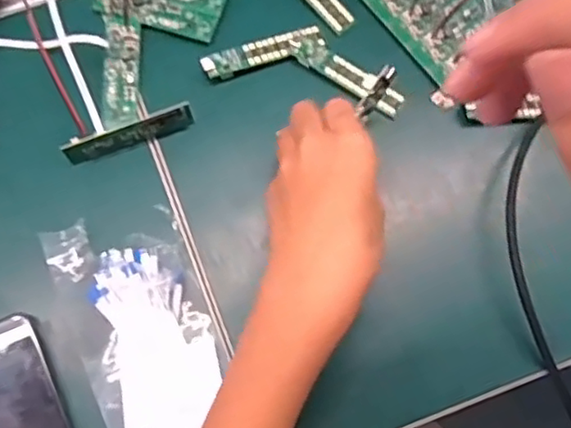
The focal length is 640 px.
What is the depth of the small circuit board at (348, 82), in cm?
42.0
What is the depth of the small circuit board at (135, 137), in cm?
41.0
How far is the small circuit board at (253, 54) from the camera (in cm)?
42.7
